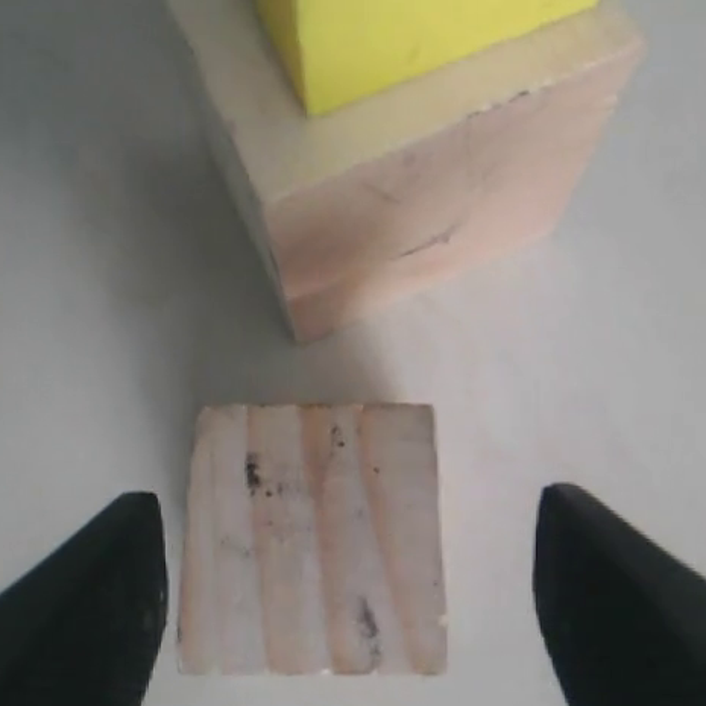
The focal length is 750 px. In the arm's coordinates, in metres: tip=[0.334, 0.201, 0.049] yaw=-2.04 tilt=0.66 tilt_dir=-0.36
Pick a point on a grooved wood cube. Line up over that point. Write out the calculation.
Grooved wood cube: at (315, 538)
Spot straight below the gripper: (356, 548)
Offset right in the picture ≈ -0.008 m
Offset up in the picture ≈ 0.002 m
Picture right, in the arm's axes = (cos(yaw), sin(yaw)) = (cos(-2.04), sin(-2.04)) = (-0.452, -0.892)
Picture up, in the arm's axes = (-sin(yaw), cos(yaw)) = (0.892, -0.452)
Move = offset right × picture right + offset up × picture up = -0.008 × (-0.452, -0.892) + 0.002 × (0.892, -0.452) = (0.005, 0.006) m
Target = tip + move = (0.334, 0.201) + (0.005, 0.006) = (0.339, 0.207) m
Distance to move = √(0.005² + 0.006²) = 0.008 m
Already lined up (within 0.02 m)? 0.008 < 0.02, so yes
